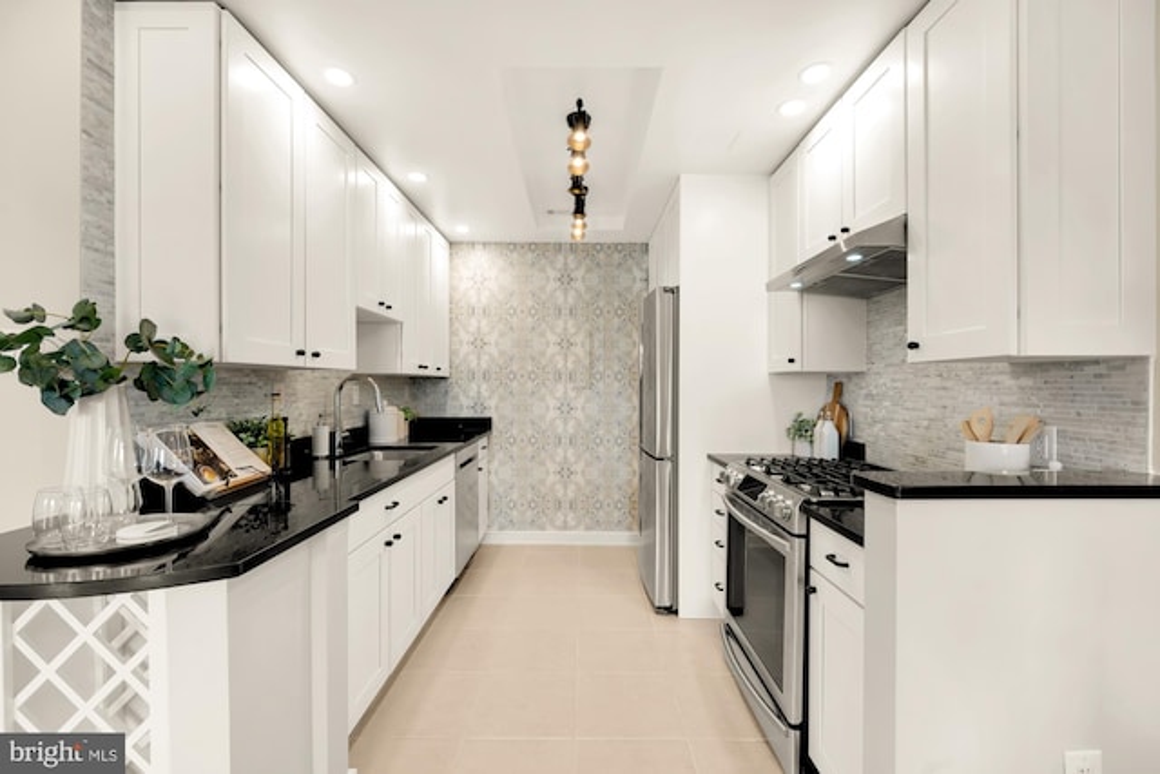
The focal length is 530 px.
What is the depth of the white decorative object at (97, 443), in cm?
127.7
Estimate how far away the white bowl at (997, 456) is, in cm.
155.5
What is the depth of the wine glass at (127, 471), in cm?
131.0
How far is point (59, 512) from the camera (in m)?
1.19
